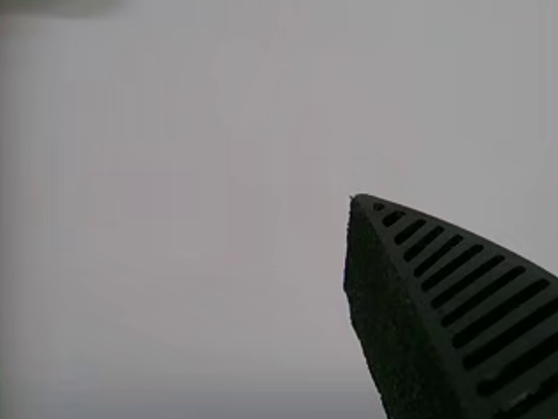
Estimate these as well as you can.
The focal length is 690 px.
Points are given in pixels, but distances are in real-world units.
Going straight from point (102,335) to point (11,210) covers 4.9 inches.
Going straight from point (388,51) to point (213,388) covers 12.1 inches.
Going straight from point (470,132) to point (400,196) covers 3.0 inches.
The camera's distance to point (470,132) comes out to 22.9 inches.
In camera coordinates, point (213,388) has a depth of 22.8 inches.
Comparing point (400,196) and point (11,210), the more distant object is point (400,196).
